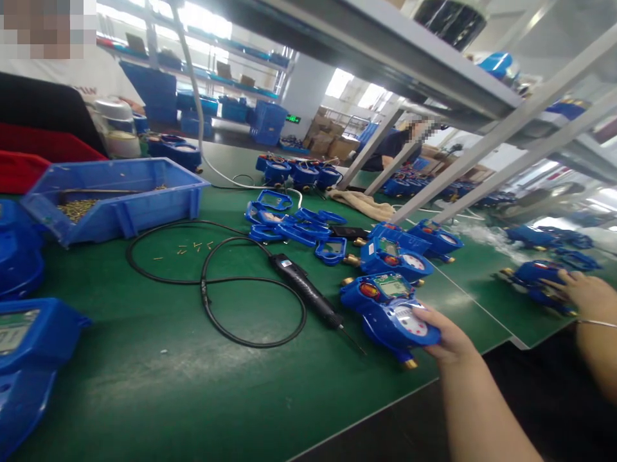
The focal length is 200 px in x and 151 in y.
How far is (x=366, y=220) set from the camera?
783mm

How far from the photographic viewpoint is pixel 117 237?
0.338 m

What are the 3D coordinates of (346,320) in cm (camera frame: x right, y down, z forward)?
(6.6, 21.4, 37.7)

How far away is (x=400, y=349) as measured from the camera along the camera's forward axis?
13.47 inches

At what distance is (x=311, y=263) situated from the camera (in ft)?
1.584

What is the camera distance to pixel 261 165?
2.308 ft

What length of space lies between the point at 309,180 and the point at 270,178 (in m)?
0.148

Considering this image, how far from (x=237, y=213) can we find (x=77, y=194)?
34.5 cm

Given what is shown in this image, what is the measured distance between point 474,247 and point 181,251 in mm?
1118

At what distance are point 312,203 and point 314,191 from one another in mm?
126

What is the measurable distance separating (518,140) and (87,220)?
963mm

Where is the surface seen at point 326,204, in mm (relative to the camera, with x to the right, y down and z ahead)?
(67, -135, 793)

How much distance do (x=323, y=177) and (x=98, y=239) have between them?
76.6cm

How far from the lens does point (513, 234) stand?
4.107 ft

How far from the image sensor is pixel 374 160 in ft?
5.857

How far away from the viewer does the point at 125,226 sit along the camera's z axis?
32.7 centimetres

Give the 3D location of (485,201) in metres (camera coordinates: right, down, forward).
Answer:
(1.264, -0.286, 1.630)

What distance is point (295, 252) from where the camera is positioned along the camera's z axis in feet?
1.622
